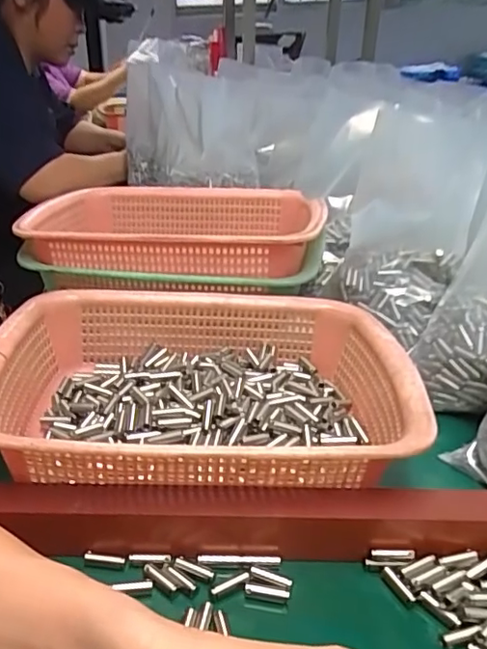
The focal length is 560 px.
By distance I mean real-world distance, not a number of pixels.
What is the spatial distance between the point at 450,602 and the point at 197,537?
14.6 centimetres

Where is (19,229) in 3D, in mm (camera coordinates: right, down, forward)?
(-204, -85, 509)

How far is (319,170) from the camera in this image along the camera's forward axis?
752mm

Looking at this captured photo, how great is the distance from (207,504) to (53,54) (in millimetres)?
1082

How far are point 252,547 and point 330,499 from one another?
0.056 m

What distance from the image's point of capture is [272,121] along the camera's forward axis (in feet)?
2.786

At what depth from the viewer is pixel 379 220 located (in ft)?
1.804

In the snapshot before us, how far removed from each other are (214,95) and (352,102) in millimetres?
238

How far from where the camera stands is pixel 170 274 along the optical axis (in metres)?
0.514

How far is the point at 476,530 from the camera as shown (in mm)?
344

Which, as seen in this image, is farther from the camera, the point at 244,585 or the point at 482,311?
the point at 482,311

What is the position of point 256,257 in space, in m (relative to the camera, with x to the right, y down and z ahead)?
(0.010, -0.057, 0.507)

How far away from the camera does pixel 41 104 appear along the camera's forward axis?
116.5cm

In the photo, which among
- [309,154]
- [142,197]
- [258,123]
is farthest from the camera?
[258,123]

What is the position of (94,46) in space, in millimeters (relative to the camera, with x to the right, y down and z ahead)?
(-608, -1112, 2371)

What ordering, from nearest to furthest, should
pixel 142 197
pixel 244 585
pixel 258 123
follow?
pixel 244 585 < pixel 142 197 < pixel 258 123

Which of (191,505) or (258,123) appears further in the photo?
(258,123)

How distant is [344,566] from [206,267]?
28.1cm

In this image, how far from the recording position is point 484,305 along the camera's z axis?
47.9cm

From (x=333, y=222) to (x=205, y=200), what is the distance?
0.502 ft

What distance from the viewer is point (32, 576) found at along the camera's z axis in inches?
9.43

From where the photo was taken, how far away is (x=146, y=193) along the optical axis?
68.4 centimetres
